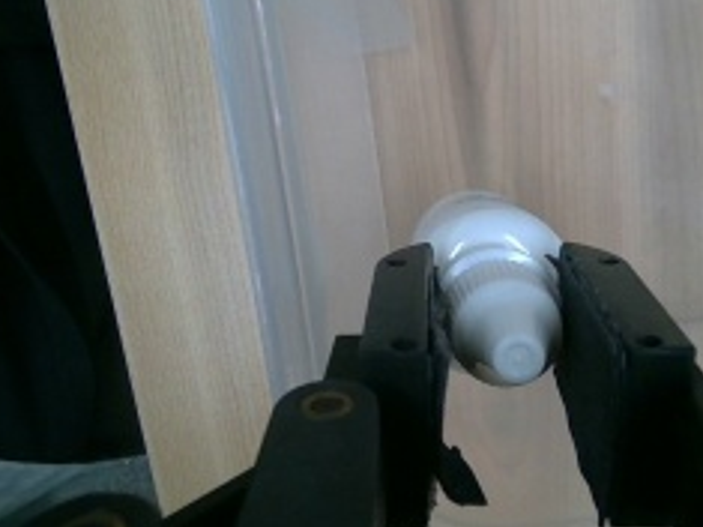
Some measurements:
Question: I'm trying to figure out if point (605, 477) or point (103, 474) is closer to the camera. Which?
Answer: point (605, 477)

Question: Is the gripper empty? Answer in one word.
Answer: No

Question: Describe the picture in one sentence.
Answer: A black two-fingered gripper holds a small white bottle with a tapered cap above a light wood-grain surface.

Question: Depth to the small white bottle located at (489, 297), please. In mm, please. Leave out the unit.
Answer: 94

